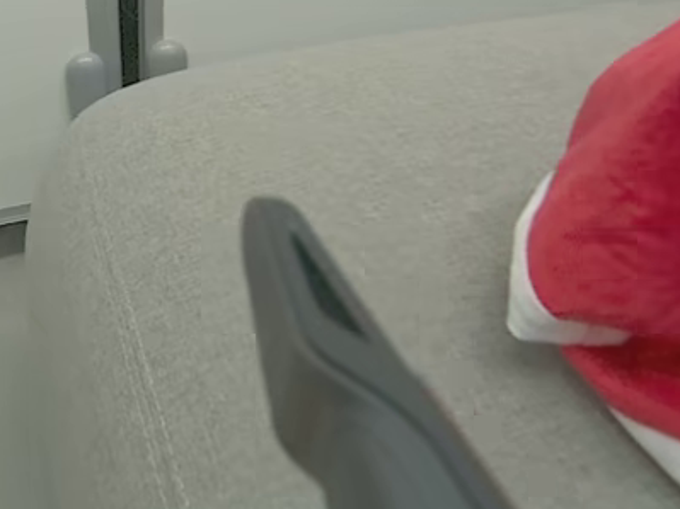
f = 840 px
If I'm looking through this camera, how far away is the spot at (x=525, y=274) in centimeters? Answer: Somewhere near 29.8 centimeters.
Compute the depth of the spot at (x=648, y=222) in camera coordinates. Give it in centimeters. Answer: Approximately 27.5 centimeters.
Which lies at the greater depth: the spot at (x=547, y=508) or the spot at (x=106, y=239)? Answer: Probably the spot at (x=106, y=239).
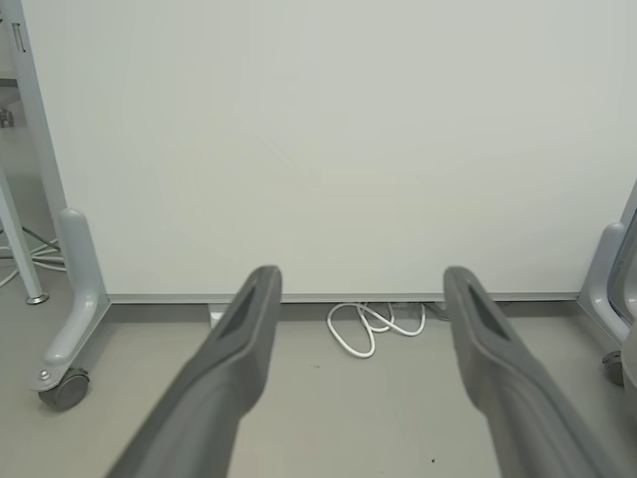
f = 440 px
If I'm looking through this camera, how far away is the spot at (x=25, y=458) in centimeters? Answer: Somewhere near 61.6 centimeters.
Compute the depth of the spot at (x=254, y=107) in camera coordinates. Give it in centimeters. Answer: Approximately 65.8 centimeters.
Which lies at the greater depth: the spot at (x=600, y=82) or the spot at (x=116, y=263)? Answer: Probably the spot at (x=116, y=263).
